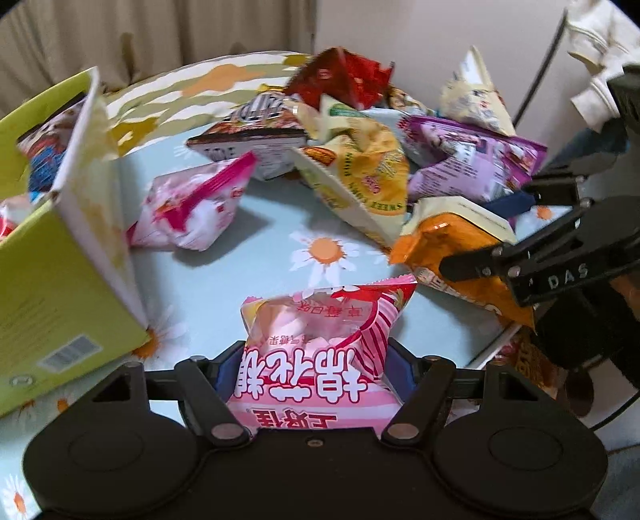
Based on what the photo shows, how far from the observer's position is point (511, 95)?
1.945 feet

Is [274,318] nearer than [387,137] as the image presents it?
Yes

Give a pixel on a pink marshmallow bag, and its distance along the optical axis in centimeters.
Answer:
(320,340), 12.3 centimeters

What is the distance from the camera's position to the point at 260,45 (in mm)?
1063

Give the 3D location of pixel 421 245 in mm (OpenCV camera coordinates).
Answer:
(67, -22, 186)

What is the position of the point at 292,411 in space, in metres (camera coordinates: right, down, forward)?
(-0.010, 0.051, 0.108)

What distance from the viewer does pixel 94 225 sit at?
0.379 feet

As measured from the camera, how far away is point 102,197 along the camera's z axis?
5.86 inches

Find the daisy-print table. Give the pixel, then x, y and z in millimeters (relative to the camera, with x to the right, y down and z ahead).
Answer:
[248,248], at (-54, -24, 224)

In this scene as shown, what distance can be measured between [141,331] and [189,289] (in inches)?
2.01

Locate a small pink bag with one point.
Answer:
(188, 212)

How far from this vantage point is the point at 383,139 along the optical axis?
218 millimetres

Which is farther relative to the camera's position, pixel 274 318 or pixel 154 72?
pixel 154 72

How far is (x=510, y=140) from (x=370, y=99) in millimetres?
144

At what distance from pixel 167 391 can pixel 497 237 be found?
0.205 m

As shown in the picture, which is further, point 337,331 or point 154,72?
point 154,72

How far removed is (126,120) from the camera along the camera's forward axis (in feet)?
2.149

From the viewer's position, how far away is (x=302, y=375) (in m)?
0.115

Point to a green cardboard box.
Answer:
[60, 256]

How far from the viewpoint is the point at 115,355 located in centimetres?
15.4

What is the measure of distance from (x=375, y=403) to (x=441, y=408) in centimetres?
4.1
